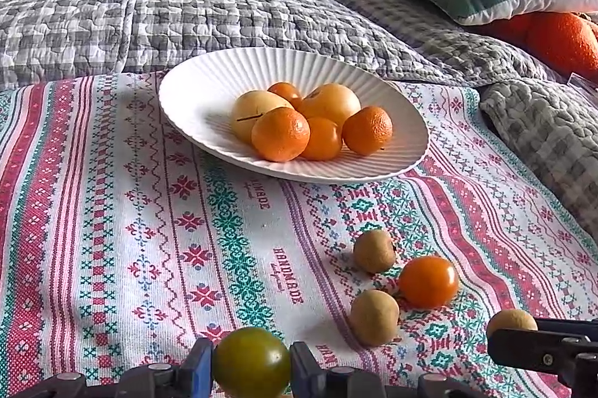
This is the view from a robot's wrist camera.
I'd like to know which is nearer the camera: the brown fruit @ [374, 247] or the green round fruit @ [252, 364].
It's the green round fruit.
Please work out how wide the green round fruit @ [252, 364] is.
Around 2.8 centimeters across.
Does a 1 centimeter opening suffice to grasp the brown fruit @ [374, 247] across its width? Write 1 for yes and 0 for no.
0
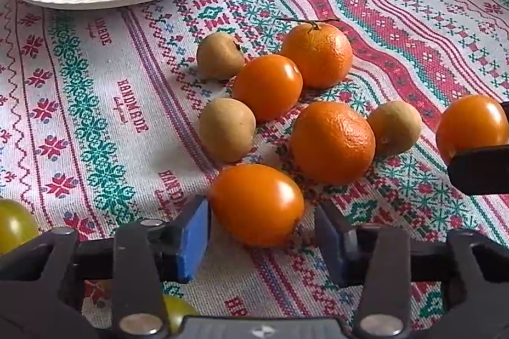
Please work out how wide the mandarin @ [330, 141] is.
Around 3.7 centimeters across.
